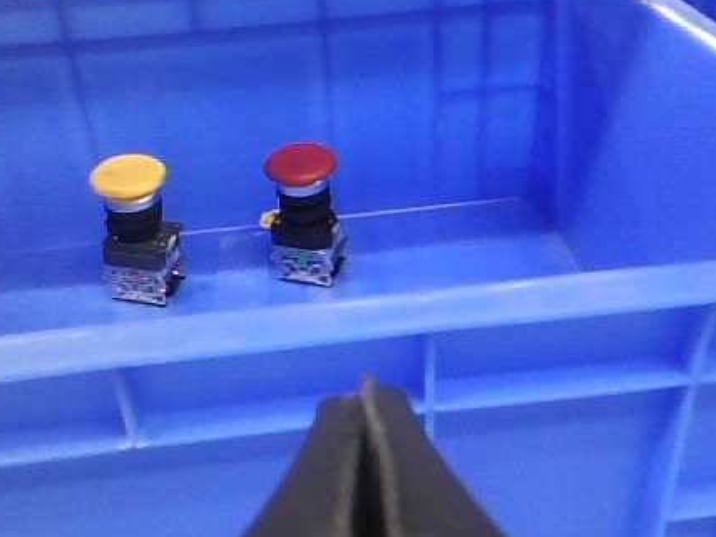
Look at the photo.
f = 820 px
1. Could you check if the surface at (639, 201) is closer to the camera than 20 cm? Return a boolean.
False
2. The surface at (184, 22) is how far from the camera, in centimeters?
41.5 cm.
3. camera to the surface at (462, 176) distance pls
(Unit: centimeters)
48.8 cm.
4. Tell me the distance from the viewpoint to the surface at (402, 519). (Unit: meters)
0.082 m.
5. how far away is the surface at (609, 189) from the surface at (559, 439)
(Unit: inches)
8.9 in.
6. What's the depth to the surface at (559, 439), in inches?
7.8 in.
